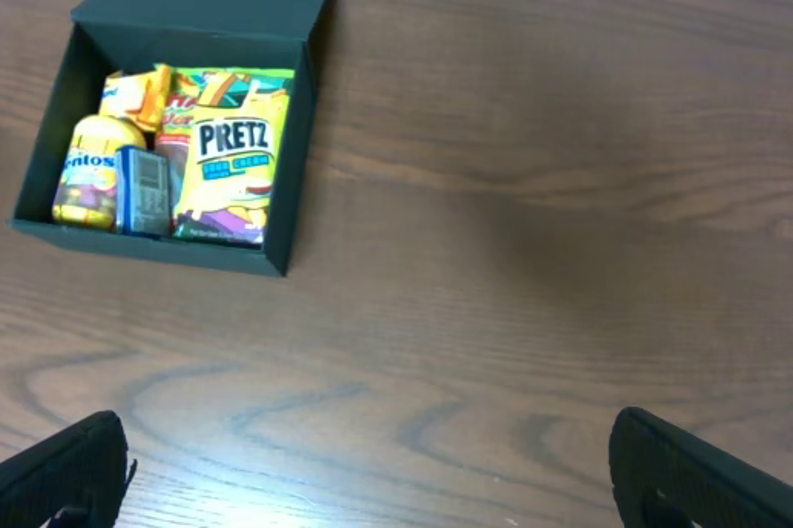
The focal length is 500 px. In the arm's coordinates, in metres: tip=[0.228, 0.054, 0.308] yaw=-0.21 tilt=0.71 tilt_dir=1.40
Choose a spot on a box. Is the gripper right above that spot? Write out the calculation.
Box: at (183, 29)
Where the gripper would land: (372, 417)
Offset right in the image ≈ -0.154 m
Offset up in the image ≈ 0.300 m
Image right, in the arm's axes = (cos(yaw), sin(yaw)) = (cos(-0.21), sin(-0.21)) = (0.978, -0.208)
Image up, in the arm's axes = (-sin(yaw), cos(yaw)) = (0.208, 0.978)
Move = offset right × image right + offset up × image up = -0.154 × (0.978, -0.208) + 0.300 × (0.208, 0.978) = (-0.088, 0.325) m
New position = tip + move = (0.228, 0.054) + (-0.088, 0.325) = (0.140, 0.379) m
Length of the move = √((-0.088)² + 0.325²) = 0.337 m
Lined up (within 0.02 m)? 0.337 ≥ 0.02, so no
